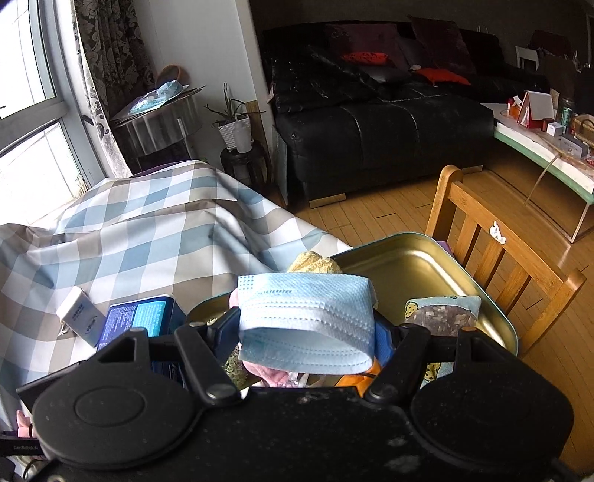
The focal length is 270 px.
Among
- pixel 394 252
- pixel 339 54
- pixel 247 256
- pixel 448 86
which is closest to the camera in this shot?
pixel 394 252

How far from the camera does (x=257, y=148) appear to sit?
1.105 meters

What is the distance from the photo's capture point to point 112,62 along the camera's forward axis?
0.714m

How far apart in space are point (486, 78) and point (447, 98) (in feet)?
3.795

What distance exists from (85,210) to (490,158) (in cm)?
176.3

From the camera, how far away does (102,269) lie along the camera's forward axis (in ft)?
1.336

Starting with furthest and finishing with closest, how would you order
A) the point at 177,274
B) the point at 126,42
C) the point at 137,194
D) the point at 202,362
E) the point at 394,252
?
the point at 126,42
the point at 137,194
the point at 177,274
the point at 394,252
the point at 202,362

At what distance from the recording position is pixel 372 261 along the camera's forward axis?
1.050 ft

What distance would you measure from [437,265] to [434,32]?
255.5 centimetres

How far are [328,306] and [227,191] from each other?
53.1cm

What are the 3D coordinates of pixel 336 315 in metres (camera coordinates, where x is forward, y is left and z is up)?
(0.106, -0.012, -0.028)

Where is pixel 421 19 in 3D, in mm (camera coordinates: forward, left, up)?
(1672, -1036, 1981)

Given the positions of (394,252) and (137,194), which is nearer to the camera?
(394,252)

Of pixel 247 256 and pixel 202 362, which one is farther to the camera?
pixel 247 256

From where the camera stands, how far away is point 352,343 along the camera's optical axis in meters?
0.104

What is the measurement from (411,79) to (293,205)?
1047mm

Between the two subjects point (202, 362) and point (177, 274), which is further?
point (177, 274)

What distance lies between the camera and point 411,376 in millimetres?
60

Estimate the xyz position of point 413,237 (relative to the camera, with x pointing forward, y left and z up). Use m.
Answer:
(0.310, -0.128, 0.007)

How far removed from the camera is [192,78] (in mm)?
961

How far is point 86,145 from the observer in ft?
3.303

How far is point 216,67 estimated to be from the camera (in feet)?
3.150

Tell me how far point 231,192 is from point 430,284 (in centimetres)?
48.5
